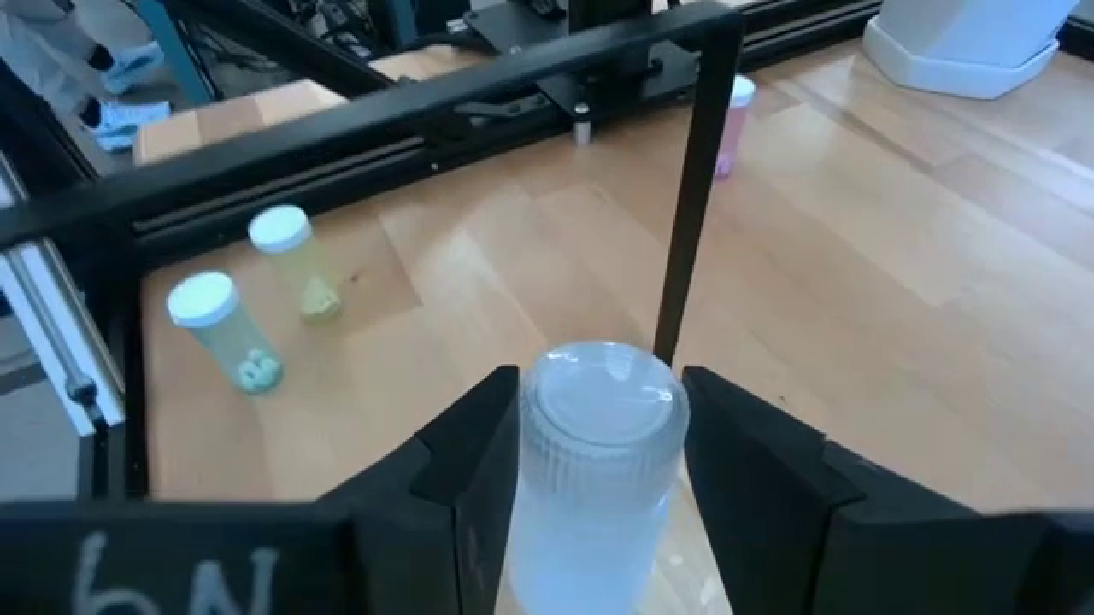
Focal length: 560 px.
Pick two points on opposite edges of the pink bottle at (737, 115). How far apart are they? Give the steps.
Real size ≈ 6.8 cm
Edge pixels: (724, 178), (746, 76)
Size in the image = √((746 - 724)² + (178 - 76)²) = 104 px
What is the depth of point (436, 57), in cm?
49.4
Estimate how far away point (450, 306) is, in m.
0.308
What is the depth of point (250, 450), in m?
0.256
